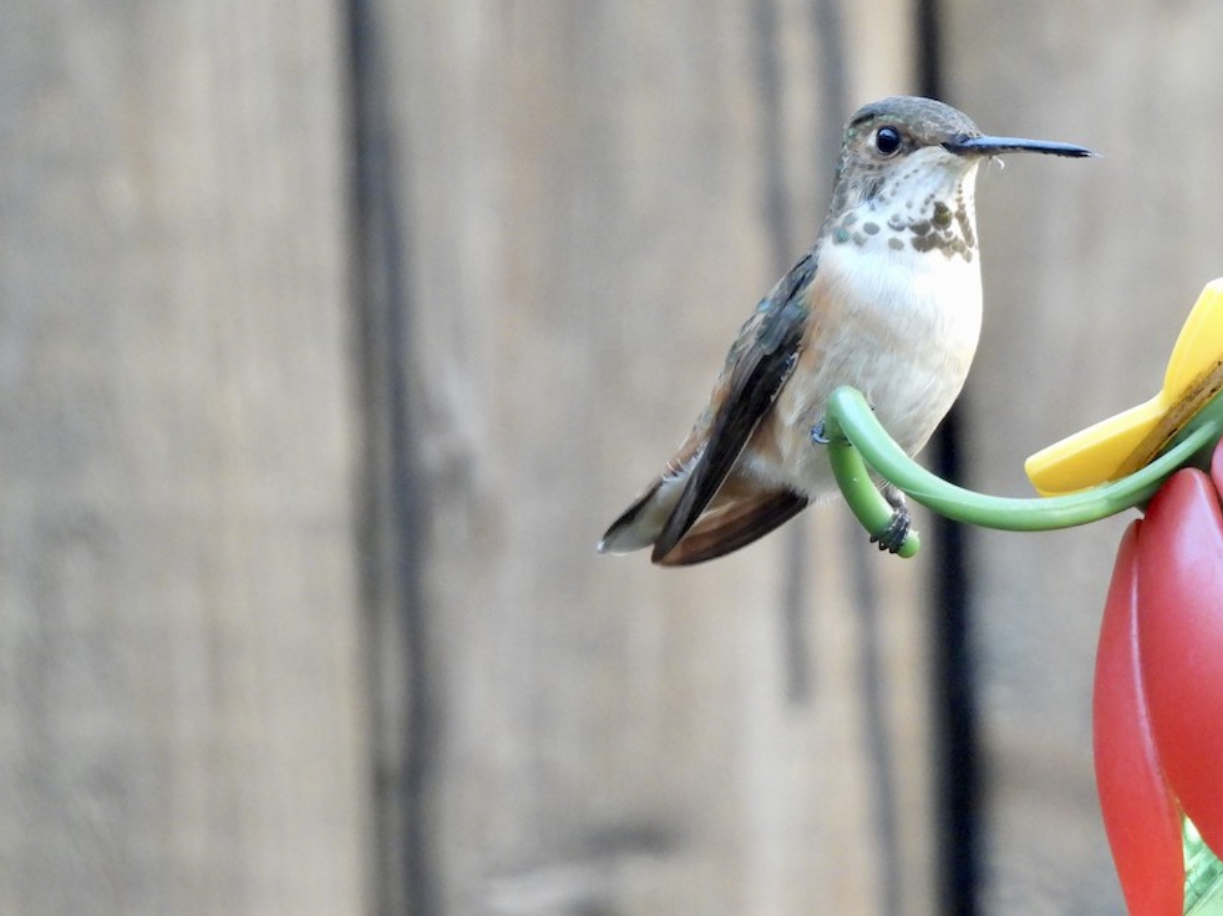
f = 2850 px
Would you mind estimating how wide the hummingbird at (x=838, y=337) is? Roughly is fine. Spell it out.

twenty-eight millimetres

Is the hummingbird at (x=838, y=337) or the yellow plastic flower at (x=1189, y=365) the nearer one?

the yellow plastic flower

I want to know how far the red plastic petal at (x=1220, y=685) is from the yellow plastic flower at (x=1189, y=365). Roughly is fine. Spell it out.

thirty-six millimetres

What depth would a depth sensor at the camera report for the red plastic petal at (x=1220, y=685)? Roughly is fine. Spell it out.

two hundred eighty-seven millimetres

